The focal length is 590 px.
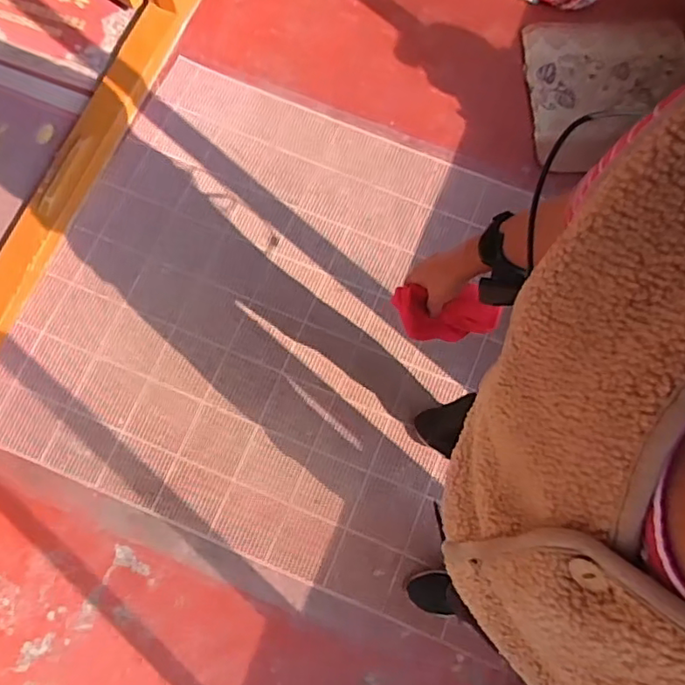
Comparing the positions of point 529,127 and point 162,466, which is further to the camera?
point 529,127

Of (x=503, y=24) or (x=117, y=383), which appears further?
(x=503, y=24)

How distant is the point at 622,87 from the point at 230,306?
137.6 centimetres

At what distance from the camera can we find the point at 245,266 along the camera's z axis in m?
1.651

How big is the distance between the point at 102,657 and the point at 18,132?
1.493 metres

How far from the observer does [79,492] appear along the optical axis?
4.908 ft

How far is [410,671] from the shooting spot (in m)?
1.434

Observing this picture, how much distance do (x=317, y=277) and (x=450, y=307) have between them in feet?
2.845

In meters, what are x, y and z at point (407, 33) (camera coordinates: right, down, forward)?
(0.207, -0.982, 1.860)

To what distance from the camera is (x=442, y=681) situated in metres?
1.427

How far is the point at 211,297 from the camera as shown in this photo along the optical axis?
1624 mm

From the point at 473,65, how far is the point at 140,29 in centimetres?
103.3

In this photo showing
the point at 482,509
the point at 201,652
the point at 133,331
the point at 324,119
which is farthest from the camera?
the point at 324,119

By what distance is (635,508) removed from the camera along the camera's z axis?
24.1 cm

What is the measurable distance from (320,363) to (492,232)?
97.8 centimetres

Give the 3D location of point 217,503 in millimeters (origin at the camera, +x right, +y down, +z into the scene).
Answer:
(-320, 412, 1494)

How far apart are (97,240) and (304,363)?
0.695 metres

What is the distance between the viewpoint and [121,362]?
1584 millimetres

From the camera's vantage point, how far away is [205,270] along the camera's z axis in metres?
1.652

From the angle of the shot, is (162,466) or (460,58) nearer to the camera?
(162,466)

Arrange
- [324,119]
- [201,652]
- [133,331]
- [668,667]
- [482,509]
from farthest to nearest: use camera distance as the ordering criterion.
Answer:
[324,119] → [133,331] → [201,652] → [482,509] → [668,667]

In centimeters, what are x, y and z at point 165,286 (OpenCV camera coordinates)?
(-49.6, -15.8, 164.1)

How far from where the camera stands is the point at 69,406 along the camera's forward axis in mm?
1543
